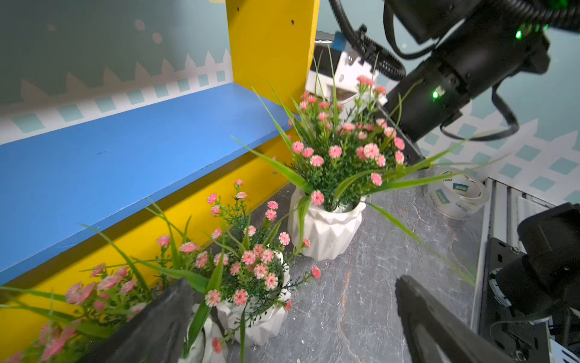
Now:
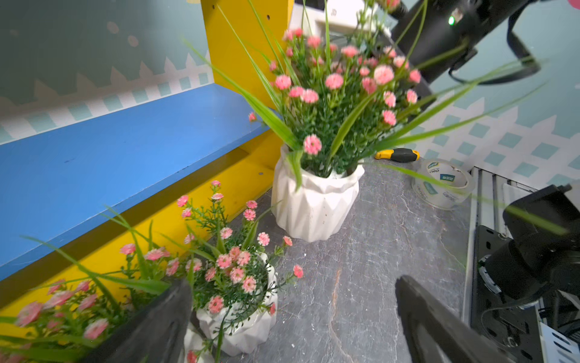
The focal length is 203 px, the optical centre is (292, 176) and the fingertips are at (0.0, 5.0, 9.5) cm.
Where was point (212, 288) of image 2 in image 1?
[235, 282]
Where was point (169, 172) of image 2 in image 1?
[195, 169]
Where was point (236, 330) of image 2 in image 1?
[254, 323]
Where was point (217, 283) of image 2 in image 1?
[240, 277]
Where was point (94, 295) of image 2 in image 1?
[131, 281]
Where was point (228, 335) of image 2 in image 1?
[247, 326]
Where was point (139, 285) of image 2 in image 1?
[171, 273]
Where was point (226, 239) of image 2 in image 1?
[250, 237]
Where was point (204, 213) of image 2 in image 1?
[229, 211]
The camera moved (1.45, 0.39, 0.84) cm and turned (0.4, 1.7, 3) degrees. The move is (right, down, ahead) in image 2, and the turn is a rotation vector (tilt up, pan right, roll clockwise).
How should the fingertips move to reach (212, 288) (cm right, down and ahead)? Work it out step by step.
Match in image 1: (235, 282)
Lens distortion: small
Corrected for the turn = (235, 282) rotated by (-0.4, -1.7, -3) degrees = (234, 288)
Shift in x = 234 - 212 = 22 px
Pixels from centre = 234 - 292 = -58 px
Depth = (focal length · move right - pixels from centre · move ahead) / shift = (203 · 1.45 - (-58) · 0.84) / 22 = (294.35 - (-48.72)) / 22 = 343.07 / 22 = 15.6 cm
Right of the camera ≈ -6.2 cm
Down from the camera ≈ 8.1 cm
From the fingertips = (right, down, depth) - fingertips = (-6.2, 8.1, 15.6) - (0.0, 5.0, 9.5) = (-6.2, 3.1, 6.1) cm
Is that point where the fingertips would close? no
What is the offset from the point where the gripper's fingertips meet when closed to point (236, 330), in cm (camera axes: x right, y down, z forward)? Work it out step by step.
Match in image 1: (254, 323)
Lens distortion: small
Corrected for the turn = (254, 323) rotated by (-0.4, -1.7, -3) degrees = (255, 328)
Shift in x = 255 - 236 = 19 px
Pixels from centre = 255 - 292 = -37 px
Depth = (focal length · move right - pixels from centre · move ahead) / shift = (203 · 1.45 - (-37) · 0.84) / 19 = (294.35 - (-31.08)) / 19 = 325.43 / 19 = 17.1 cm
Right of the camera ≈ -4.8 cm
Down from the camera ≈ 12.2 cm
From the fingertips = (right, down, depth) - fingertips = (-4.8, 12.2, 17.1) - (0.0, 5.0, 9.5) = (-4.8, 7.2, 7.6) cm
Is that point where the fingertips would close? no
